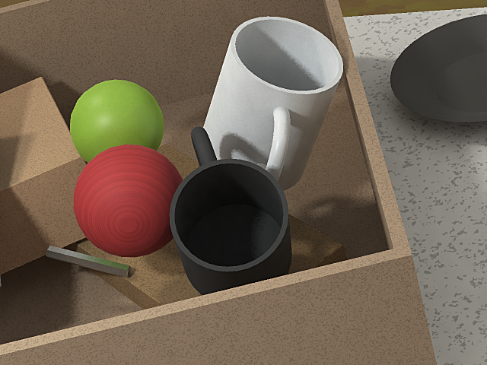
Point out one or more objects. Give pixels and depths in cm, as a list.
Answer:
- mug (267, 109): 89.8 cm

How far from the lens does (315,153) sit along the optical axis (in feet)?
3.47

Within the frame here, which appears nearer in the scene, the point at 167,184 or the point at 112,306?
the point at 167,184

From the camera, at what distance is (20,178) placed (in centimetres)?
96.7

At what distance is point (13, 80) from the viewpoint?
113.5 centimetres

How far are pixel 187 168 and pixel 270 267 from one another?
20.2 centimetres

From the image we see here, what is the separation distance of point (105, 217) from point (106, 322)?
0.356 ft

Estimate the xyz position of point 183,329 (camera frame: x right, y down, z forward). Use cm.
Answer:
(-3.3, 8.0, 78.2)

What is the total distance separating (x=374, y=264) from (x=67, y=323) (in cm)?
28.5

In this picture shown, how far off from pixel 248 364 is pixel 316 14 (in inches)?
15.81

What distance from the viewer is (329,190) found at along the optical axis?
101.9 centimetres

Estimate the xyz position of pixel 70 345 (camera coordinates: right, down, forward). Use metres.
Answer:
(-0.094, 0.089, 0.781)

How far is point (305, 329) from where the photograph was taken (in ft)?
2.59

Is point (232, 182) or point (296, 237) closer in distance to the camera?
point (232, 182)

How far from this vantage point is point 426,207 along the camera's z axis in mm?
983

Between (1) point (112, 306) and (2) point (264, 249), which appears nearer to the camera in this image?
(2) point (264, 249)

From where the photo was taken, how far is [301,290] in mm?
772

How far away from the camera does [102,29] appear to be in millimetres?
1114
